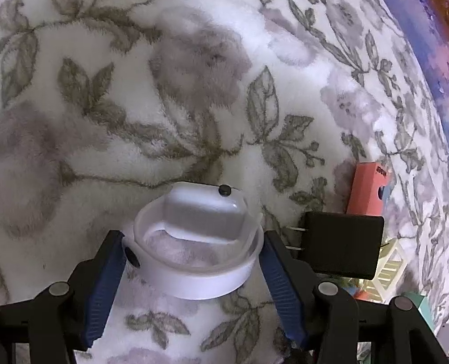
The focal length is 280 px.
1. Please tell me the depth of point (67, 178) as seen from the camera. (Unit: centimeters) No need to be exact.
~11 cm
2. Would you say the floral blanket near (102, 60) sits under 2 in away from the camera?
No
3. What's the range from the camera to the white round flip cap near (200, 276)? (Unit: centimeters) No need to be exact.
~10 cm
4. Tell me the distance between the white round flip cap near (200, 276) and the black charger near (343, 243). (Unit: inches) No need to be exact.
~4 in
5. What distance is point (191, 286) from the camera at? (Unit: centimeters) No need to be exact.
~10 cm
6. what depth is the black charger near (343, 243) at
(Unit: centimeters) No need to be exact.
~16 cm
